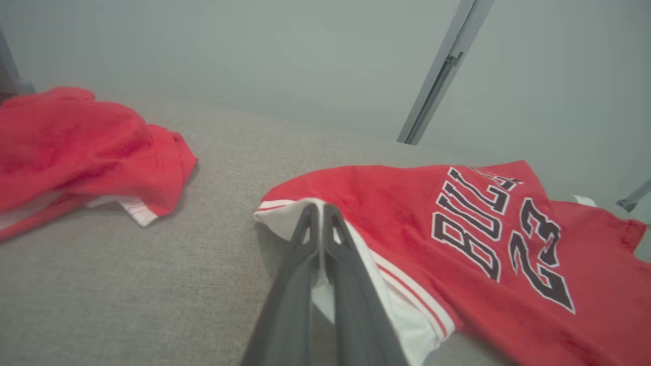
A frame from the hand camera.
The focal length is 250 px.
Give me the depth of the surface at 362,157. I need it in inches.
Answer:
Approximately 12.6 in.
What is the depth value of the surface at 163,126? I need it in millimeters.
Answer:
The depth is 275 mm.
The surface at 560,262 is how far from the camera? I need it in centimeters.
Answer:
24.1 cm.
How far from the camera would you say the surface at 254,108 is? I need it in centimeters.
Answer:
62.1 cm from the camera.
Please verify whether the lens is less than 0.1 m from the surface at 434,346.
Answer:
No
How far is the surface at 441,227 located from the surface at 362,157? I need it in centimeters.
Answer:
15.0 cm
